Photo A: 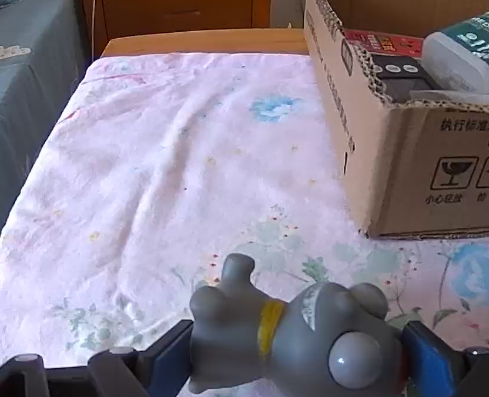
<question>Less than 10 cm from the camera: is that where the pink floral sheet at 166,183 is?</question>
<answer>No</answer>
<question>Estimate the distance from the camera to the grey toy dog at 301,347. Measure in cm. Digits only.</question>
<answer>11.8</answer>
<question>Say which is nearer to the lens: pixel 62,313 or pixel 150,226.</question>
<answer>pixel 62,313</answer>
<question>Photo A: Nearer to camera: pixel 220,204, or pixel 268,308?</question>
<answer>pixel 268,308</answer>
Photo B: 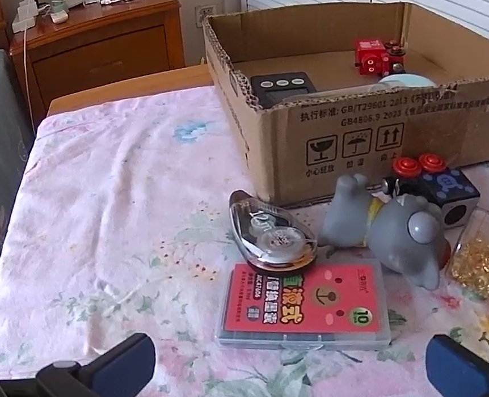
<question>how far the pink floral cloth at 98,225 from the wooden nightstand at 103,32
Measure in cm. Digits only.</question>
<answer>91.6</answer>
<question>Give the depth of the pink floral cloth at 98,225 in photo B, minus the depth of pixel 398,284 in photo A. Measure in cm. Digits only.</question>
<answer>10.0</answer>
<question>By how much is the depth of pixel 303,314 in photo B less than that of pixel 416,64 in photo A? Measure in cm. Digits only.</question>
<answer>8.2</answer>
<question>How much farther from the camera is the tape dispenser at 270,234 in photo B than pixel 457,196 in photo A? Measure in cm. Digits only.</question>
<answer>4.9</answer>
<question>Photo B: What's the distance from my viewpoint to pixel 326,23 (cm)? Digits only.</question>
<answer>45.5</answer>
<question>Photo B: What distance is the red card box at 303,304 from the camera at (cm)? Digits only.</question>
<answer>21.0</answer>
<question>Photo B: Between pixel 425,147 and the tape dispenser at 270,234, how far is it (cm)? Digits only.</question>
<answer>13.2</answer>
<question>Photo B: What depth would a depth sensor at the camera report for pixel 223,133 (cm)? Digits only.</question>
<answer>36.4</answer>
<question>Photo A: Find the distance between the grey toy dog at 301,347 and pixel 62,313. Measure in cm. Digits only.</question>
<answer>11.9</answer>
